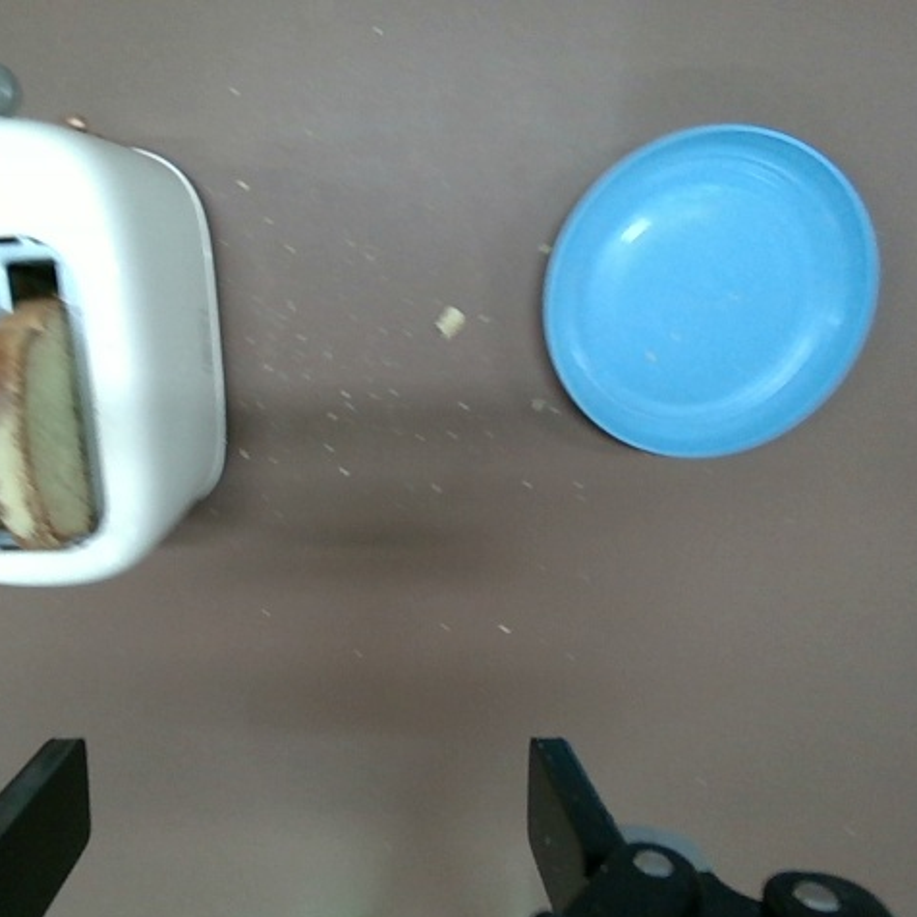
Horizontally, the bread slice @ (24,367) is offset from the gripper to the left.
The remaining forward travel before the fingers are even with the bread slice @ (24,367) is 14.3 cm.
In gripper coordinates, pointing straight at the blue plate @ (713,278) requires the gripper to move up.
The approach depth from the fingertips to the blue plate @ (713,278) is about 31.8 cm.
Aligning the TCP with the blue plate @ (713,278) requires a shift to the right.
